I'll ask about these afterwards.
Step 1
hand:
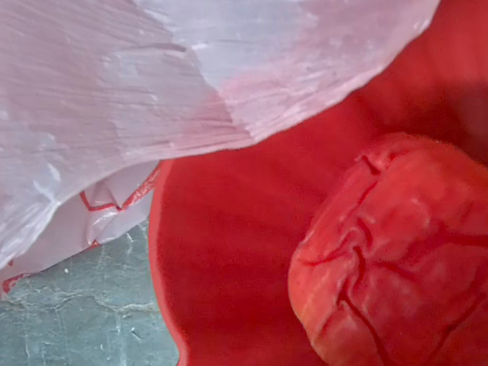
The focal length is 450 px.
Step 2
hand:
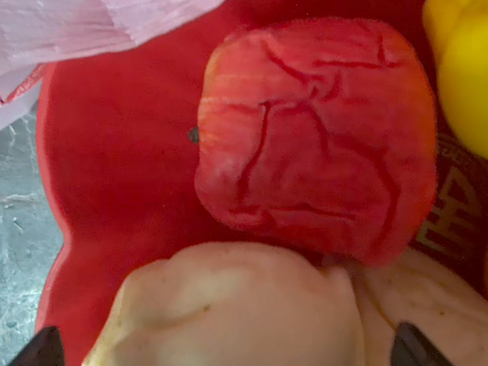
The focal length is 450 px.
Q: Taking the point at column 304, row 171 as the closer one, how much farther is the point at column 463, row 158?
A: About 5.4 cm.
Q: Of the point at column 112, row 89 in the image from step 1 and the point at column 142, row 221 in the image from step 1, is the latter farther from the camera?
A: Yes.
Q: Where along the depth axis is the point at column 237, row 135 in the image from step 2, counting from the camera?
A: About 11.2 cm.
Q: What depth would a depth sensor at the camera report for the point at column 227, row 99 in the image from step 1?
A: About 12.9 cm.
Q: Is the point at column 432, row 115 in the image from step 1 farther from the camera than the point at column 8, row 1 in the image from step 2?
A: Yes.
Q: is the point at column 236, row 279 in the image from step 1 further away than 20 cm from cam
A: No.
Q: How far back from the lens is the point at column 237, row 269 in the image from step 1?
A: About 14.5 cm.
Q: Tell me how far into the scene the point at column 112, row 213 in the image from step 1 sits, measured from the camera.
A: About 20.1 cm.
